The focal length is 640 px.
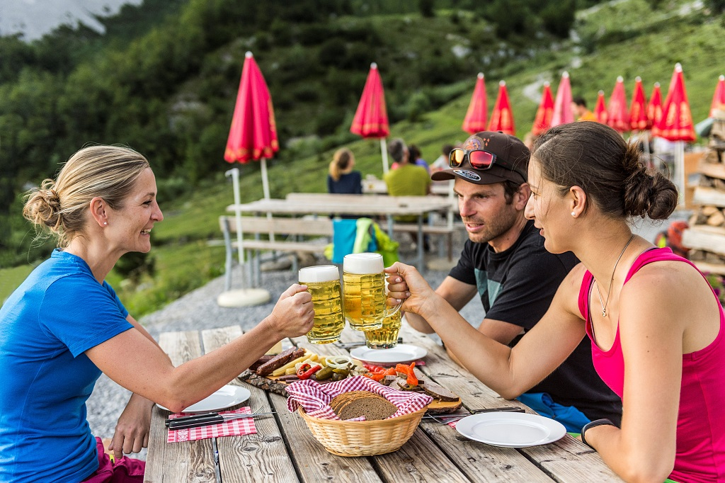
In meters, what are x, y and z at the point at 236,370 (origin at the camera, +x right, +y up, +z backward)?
(-0.29, -0.30, -1.49)

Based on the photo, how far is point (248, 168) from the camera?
71.9 ft

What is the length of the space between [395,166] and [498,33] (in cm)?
1695

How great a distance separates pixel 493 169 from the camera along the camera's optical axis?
2111 mm

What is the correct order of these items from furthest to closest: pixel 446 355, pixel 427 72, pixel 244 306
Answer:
pixel 427 72 → pixel 244 306 → pixel 446 355

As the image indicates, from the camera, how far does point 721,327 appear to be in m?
1.31

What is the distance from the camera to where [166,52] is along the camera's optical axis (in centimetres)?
2505

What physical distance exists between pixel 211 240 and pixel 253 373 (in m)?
15.6

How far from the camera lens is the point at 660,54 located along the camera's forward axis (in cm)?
1712

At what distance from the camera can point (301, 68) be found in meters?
25.2

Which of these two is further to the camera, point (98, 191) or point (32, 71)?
point (32, 71)

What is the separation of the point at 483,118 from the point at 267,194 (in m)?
3.85

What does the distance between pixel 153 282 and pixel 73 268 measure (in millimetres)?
10184

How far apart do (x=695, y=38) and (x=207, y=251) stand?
43.6ft

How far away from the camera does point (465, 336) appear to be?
173cm

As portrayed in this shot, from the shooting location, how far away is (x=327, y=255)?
19.4 feet

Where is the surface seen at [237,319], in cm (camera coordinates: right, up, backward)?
(-111, -69, -570)

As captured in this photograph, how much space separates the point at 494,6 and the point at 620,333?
24298 millimetres

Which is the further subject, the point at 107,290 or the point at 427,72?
the point at 427,72

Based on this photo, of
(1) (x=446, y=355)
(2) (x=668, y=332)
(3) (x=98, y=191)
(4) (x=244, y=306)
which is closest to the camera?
(2) (x=668, y=332)

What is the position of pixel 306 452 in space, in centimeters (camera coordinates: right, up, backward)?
(-12, -45, -137)

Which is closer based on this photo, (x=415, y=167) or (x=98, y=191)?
(x=98, y=191)

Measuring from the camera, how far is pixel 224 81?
83.1ft
